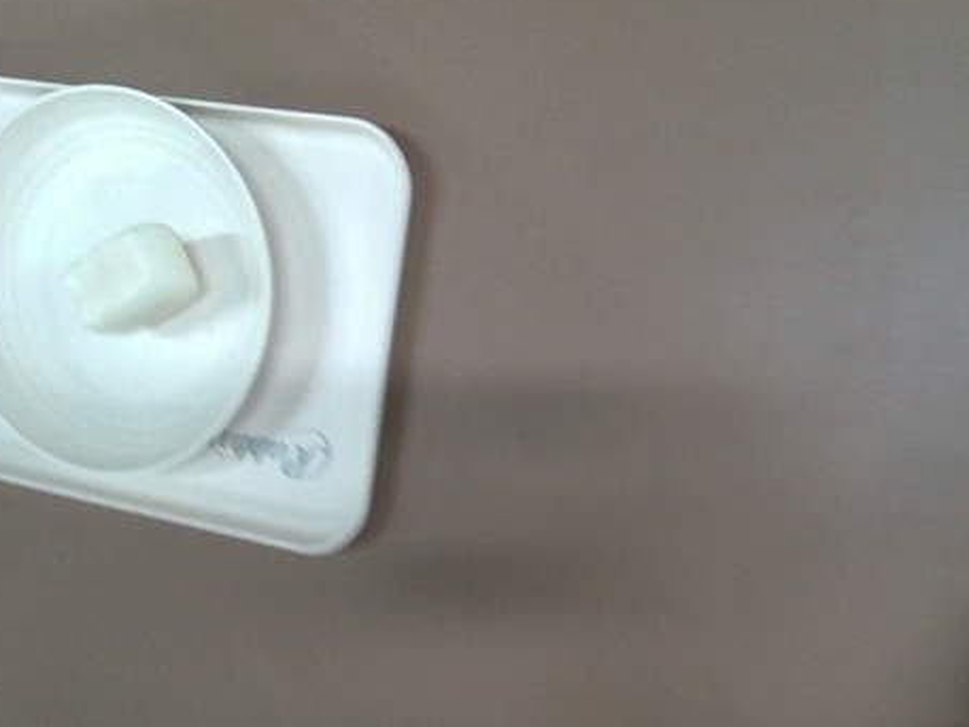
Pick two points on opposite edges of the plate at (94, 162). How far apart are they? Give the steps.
Real span: about 19.8 cm
Opposite edges: (109, 88), (109, 468)
Apparent span = 468 - 88 = 380 px
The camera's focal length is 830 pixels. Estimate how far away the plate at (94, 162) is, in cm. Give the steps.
Depth = focal length * real span / apparent span = 830 * 19.8 / 380 = 43.2 cm
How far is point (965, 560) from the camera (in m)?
0.369
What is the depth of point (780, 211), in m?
0.369
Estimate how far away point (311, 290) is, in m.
0.422
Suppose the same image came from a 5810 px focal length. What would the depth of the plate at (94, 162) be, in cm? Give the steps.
Depth = focal length * real span / apparent span = 5810 * 19.8 / 380 = 302.7 cm
